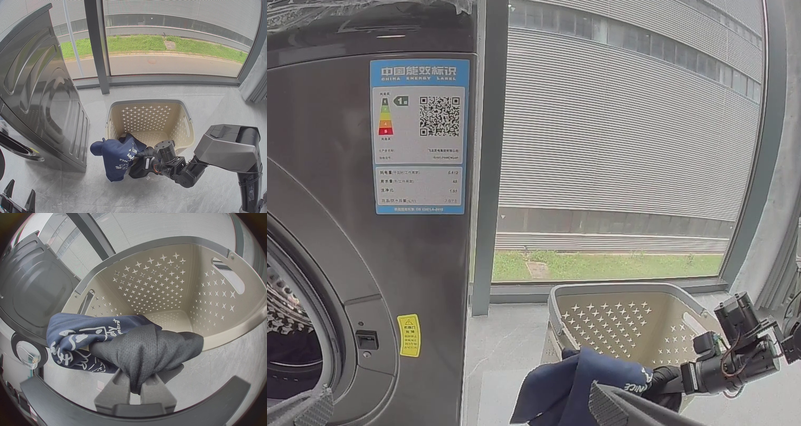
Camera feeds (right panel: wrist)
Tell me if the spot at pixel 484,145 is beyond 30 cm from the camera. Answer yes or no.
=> Yes.
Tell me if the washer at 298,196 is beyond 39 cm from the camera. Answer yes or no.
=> No.
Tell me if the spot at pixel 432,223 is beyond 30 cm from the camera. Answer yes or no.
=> No.
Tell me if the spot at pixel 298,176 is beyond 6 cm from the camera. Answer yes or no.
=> Yes.
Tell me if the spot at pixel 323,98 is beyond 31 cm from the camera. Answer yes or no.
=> No.
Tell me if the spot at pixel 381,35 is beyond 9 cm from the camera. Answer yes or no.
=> Yes.
